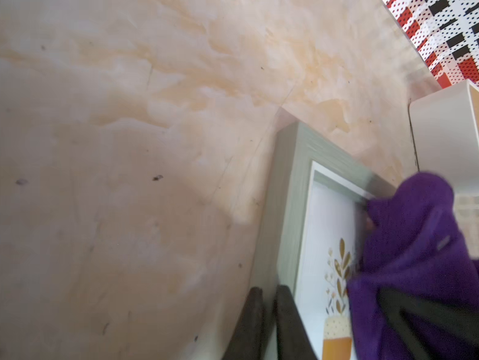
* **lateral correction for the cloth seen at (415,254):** Right 9.3 centimeters.
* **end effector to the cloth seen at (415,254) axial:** 3.2 centimeters.
